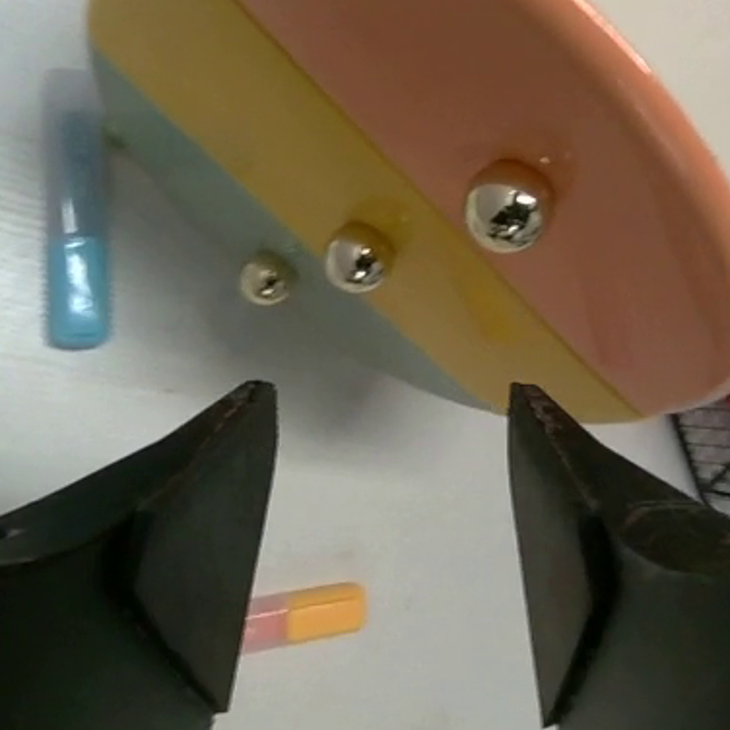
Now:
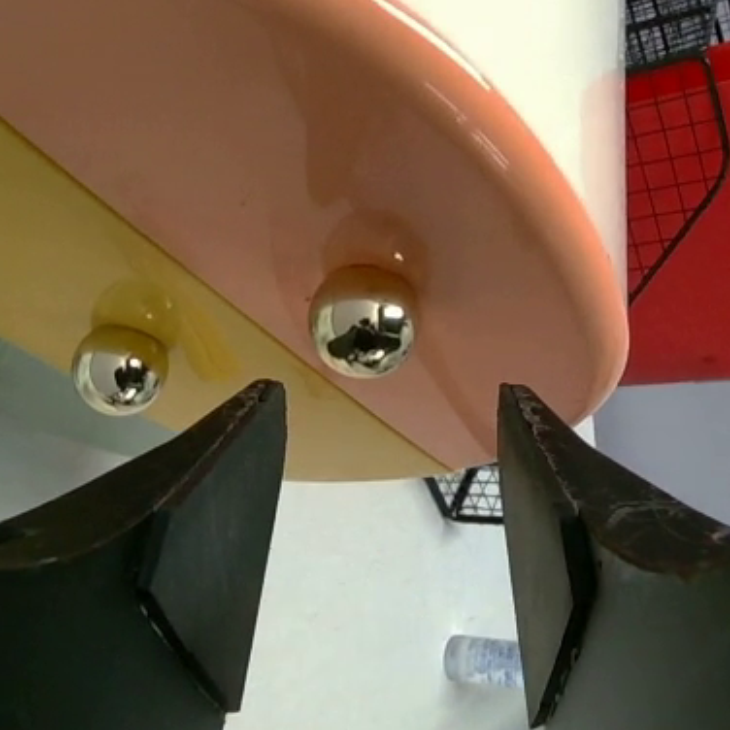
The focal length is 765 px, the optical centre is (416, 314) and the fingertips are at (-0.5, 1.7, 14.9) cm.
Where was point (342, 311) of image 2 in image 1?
[487, 194]
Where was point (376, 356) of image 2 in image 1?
[509, 231]
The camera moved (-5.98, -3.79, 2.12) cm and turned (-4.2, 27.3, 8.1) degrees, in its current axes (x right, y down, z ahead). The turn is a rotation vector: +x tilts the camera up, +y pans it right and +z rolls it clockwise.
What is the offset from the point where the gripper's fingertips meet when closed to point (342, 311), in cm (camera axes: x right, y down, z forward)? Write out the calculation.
Match in image 1: (487, 194)
Lens distortion: small
Without the rotation = (487, 194) rotated by (4.2, -27.3, -8.1) degrees = (82, 141)
Shift in x = 82 - 342 = -260 px
Pixels from centre = 82 - 416 = -334 px
Depth = (focal length · move right - pixels from centre · move ahead) / shift = (765 · (-5.98) - (-334) · 2.12) / (-260) = (-4574.7 - (-708.08)) / (-260) = -3866.62 / (-260) = 14.9 cm
Right of the camera = (x - centre x) · depth / focal length = (342 - 416) · 14.9 / 765 = -1.4 cm
Down from the camera = (y - centre y) · depth / focal length = (311 - 314) · 14.9 / 765 = -0.1 cm
From the fingertips = (right, down, depth) - fingertips = (-1.4, -0.1, 14.9) - (-0.5, 1.7, 14.9) = (-0.9, -1.8, 0.0) cm
Between the fingers? maybe
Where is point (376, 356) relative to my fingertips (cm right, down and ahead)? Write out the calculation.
Match in image 1: (509, 231)
Lens distortion: small
Without the rotation = (509, 231) rotated by (4.2, -27.3, -8.1) degrees = (113, 180)
Shift in x = 113 - 376 = -263 px
Pixels from centre = 113 - 416 = -303 px
Depth = (focal length · move right - pixels from centre · move ahead) / shift = (765 · (-5.98) - (-303) · 2.12) / (-263) = (-4574.7 - (-642.36)) / (-263) = -3932.34 / (-263) = 15.0 cm
Right of the camera = (x - centre x) · depth / focal length = (376 - 416) · 15.0 / 765 = -0.8 cm
Down from the camera = (y - centre y) · depth / focal length = (356 - 314) · 15.0 / 765 = 0.8 cm
From the fingertips = (right, down, depth) - fingertips = (-0.8, 0.8, 15.0) - (-0.5, 1.7, 14.9) = (-0.3, -0.9, 0.1) cm
Between the fingers? maybe
